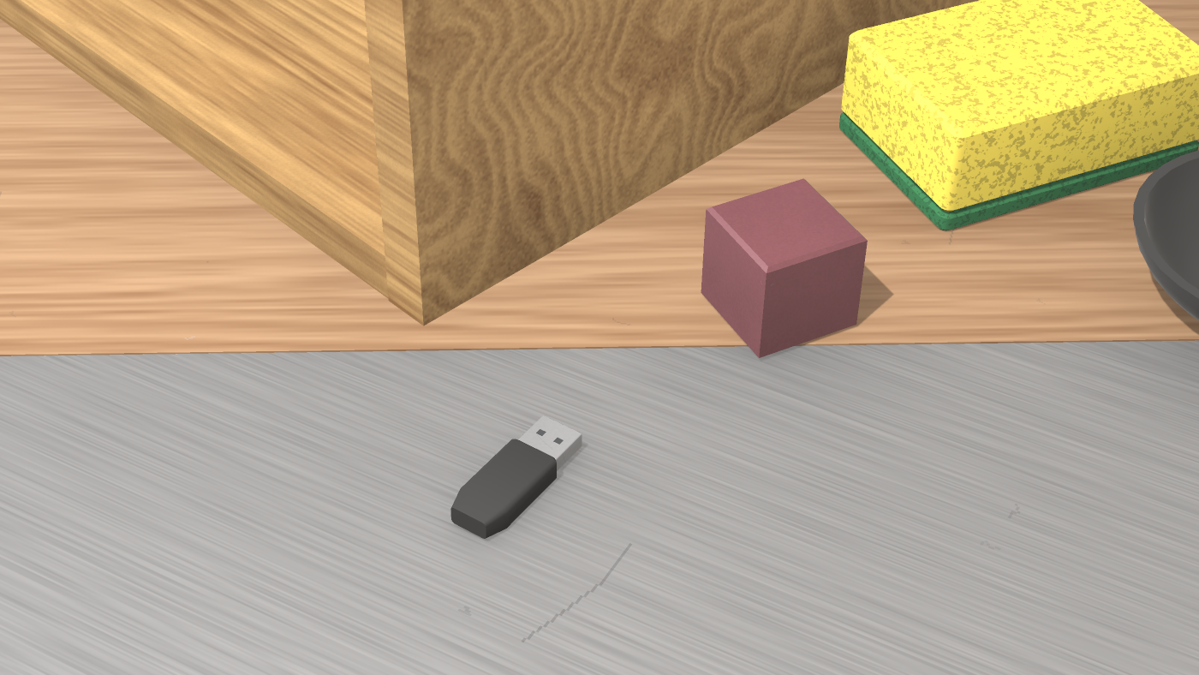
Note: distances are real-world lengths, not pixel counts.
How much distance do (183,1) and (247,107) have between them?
0.224ft

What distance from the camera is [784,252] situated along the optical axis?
47.9 cm

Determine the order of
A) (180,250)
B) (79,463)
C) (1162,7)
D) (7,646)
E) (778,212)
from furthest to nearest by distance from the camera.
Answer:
(1162,7) > (180,250) > (778,212) > (79,463) > (7,646)

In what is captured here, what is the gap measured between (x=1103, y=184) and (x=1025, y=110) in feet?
0.155

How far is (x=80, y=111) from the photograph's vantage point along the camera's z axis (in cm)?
58.0

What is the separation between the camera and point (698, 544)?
1.454 ft

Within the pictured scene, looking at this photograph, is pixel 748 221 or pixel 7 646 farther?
pixel 748 221

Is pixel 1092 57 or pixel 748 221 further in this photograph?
pixel 1092 57

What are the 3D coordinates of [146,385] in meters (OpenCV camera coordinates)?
(-0.118, 0.012, 0.484)

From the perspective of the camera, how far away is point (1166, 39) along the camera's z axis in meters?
0.552

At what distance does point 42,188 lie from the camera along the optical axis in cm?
54.8

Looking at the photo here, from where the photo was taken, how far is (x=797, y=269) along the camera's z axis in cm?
47.8

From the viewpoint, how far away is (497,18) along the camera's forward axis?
0.464 m

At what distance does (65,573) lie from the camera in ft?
1.424

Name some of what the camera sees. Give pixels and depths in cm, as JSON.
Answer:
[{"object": "cube", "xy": [782, 266], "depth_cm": 47.5}]

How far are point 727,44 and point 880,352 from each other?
106 millimetres

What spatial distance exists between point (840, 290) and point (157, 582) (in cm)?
19.0

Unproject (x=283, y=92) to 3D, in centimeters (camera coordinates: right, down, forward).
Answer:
(-9.5, -7.4, 56.2)
